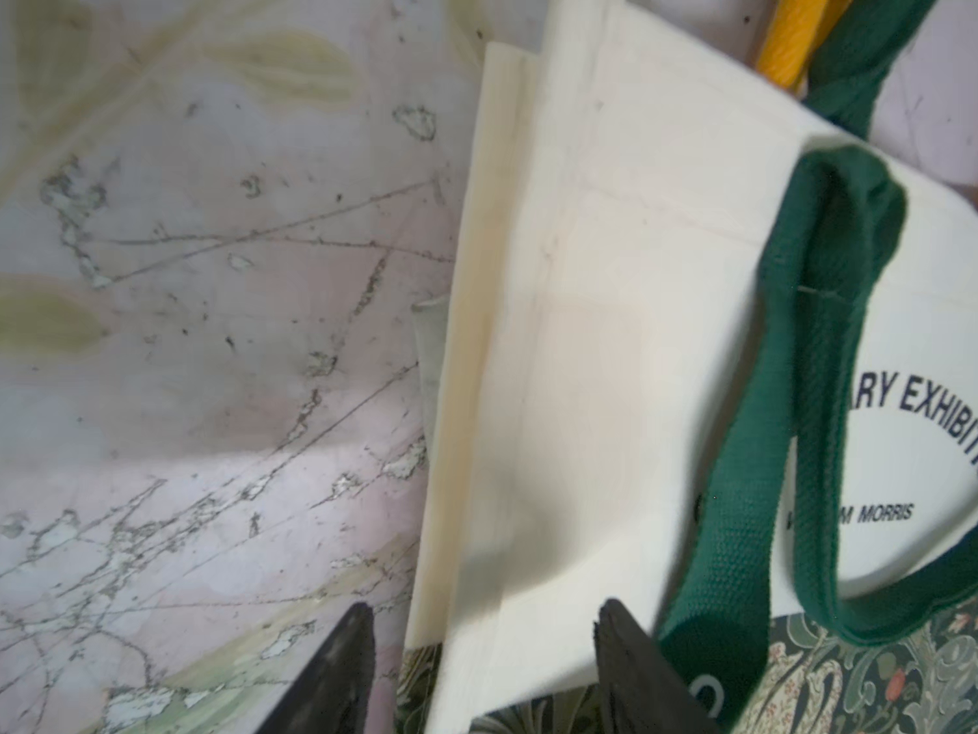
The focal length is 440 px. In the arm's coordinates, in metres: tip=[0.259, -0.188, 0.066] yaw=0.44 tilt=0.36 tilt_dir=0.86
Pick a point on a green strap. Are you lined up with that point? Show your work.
Green strap: at (852, 60)
Going straight down, the gripper lands at: (472, 592)
Offset right in the image ~ 0.093 m
Offset up in the image ~ 0.110 m
Image right, in the arm's axes = (cos(yaw), sin(yaw)) = (cos(0.44), sin(0.44)) = (0.905, 0.426)
Image up, in the arm's axes = (-sin(yaw), cos(yaw)) = (-0.426, 0.905)
Move = offset right * image right + offset up * image up = 0.093 * (0.905, 0.426) + 0.110 * (-0.426, 0.905) = (0.037, 0.139) m
Goal = tip + move = (0.259, -0.188) + (0.037, 0.139) = (0.296, -0.049) m
Length of the move = sqrt(0.037**2 + 0.139**2) = 0.144 m
Lined up (within 0.02 m)? 0.144 >= 0.02, so no
